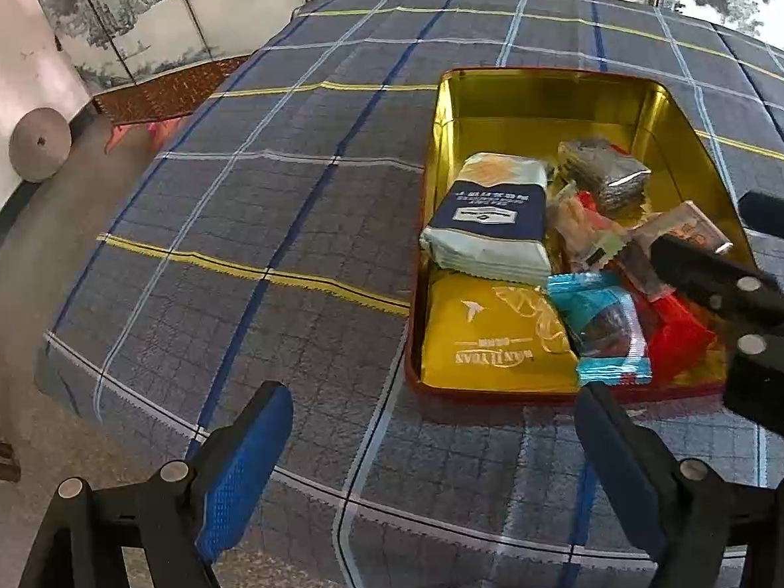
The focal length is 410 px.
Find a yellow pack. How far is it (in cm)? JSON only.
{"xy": [492, 335], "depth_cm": 17.1}
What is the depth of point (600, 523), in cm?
14.9
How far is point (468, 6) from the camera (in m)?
0.465
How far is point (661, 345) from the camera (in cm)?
16.4
